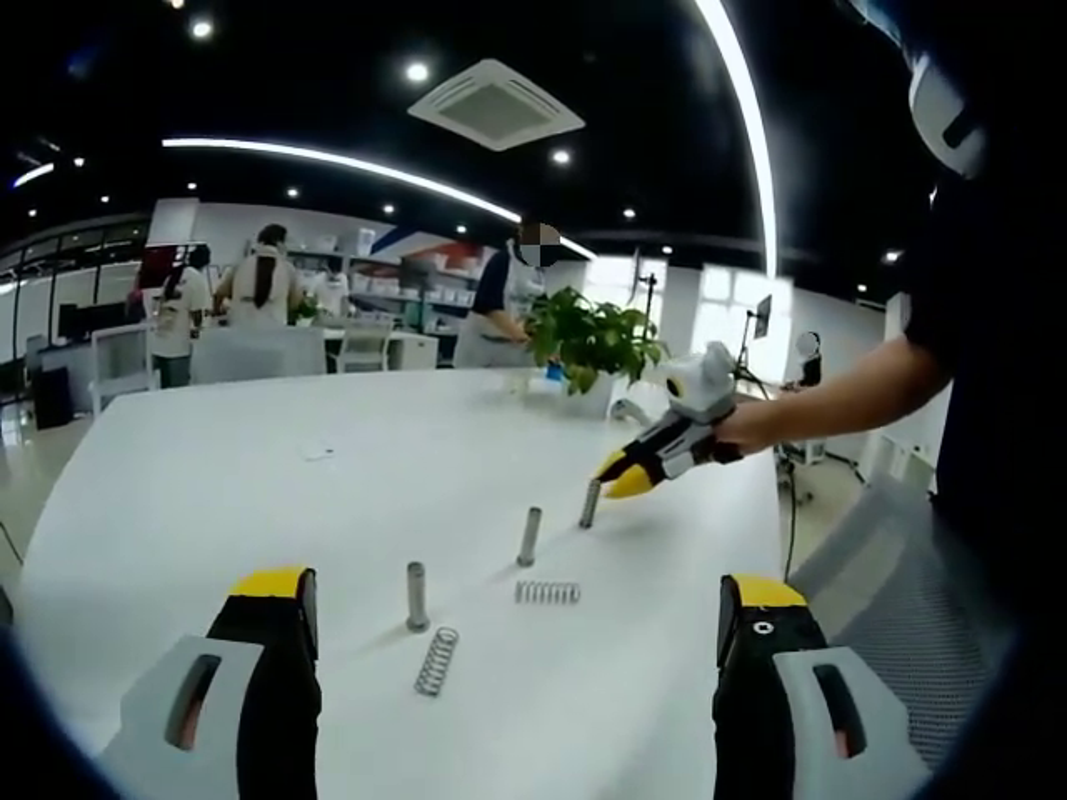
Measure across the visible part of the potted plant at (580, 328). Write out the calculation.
Physical span ≈ 32.1 cm
Edge pixels: (549, 297), (633, 380)
Span in the image = √((633 − 549)² + (380 − 297)²) = 118 px
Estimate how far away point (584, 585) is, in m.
0.28
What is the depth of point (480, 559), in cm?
30.3
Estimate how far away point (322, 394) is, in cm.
77.7
